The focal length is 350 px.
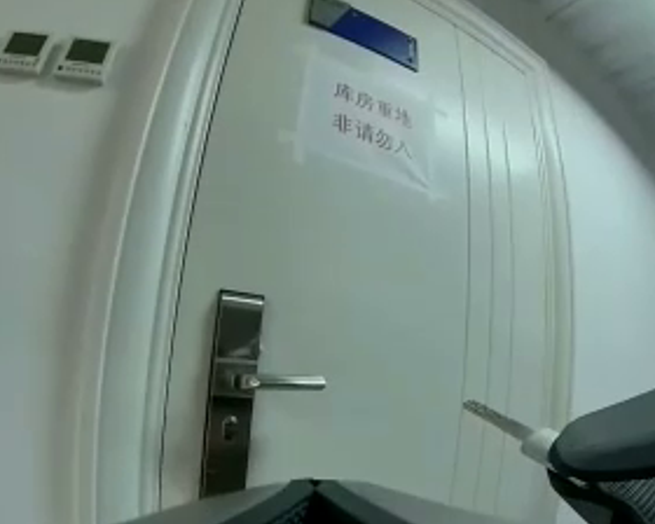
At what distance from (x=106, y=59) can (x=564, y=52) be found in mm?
1728

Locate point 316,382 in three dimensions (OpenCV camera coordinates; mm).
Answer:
(-15, 172, 484)

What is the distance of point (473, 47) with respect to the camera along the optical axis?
3.106 feet

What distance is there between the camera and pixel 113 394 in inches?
15.59

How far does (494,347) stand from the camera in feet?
2.420

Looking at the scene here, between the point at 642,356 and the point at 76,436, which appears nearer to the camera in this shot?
the point at 76,436

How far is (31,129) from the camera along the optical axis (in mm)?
417

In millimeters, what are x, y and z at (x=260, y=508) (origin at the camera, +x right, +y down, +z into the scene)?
(-18, 65, 79)

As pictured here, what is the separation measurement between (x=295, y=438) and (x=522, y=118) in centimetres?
107.0

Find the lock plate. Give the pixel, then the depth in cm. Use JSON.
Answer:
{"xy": [235, 394], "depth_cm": 47.2}

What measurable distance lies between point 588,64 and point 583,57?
4.1 centimetres

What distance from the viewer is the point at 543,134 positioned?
39.81 inches

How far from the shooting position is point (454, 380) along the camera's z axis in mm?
669

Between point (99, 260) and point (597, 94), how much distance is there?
2000 mm

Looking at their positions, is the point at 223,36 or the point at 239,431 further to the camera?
the point at 223,36

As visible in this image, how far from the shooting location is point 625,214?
122.2 centimetres

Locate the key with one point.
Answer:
(497, 422)

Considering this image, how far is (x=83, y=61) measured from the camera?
0.461 meters

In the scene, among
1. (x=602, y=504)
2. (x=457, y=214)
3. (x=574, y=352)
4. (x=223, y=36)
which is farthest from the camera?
(x=574, y=352)
